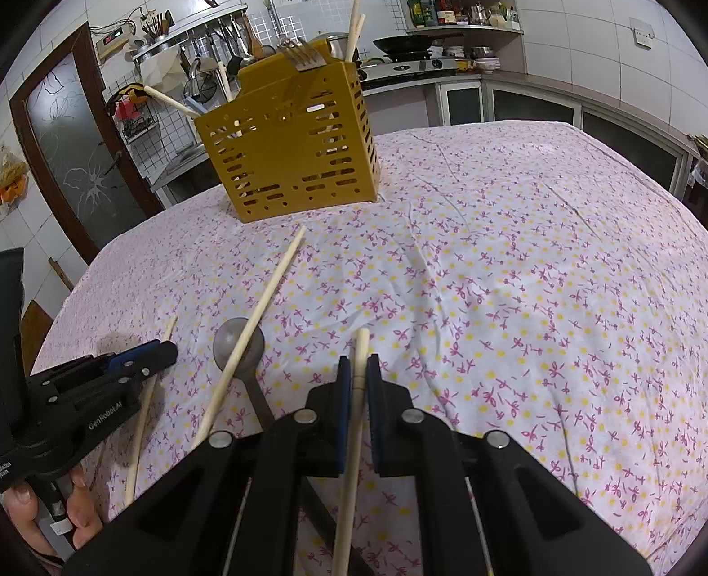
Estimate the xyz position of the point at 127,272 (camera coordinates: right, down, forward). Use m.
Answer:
(-0.323, -0.023, 0.297)

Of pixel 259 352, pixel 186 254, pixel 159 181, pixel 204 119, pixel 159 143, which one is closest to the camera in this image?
pixel 259 352

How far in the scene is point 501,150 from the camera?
0.867 ft

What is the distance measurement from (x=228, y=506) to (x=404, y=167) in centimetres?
30.8

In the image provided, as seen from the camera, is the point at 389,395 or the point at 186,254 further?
the point at 186,254

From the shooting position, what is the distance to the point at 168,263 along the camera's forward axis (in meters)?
0.268

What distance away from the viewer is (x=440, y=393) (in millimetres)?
115

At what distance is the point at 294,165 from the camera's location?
230 mm

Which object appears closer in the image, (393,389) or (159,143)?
(393,389)

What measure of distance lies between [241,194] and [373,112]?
38.32 inches

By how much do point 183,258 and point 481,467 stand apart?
1.029ft

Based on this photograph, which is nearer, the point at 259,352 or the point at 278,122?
the point at 259,352

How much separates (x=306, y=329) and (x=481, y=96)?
149.6 cm

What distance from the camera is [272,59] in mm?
208

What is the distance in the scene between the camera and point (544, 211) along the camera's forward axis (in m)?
0.179

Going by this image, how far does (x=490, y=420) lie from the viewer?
10.0 cm

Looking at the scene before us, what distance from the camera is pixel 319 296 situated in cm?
17.6

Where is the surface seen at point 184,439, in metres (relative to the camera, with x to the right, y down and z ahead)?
(-0.101, 0.090, 0.123)

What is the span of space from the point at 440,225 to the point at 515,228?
5.7cm

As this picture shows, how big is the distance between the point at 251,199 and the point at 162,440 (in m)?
0.232

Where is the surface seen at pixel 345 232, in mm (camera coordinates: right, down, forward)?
(-7, -44, 216)

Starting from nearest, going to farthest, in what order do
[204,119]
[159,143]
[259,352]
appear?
[259,352], [204,119], [159,143]

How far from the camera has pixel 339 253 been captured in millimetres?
201
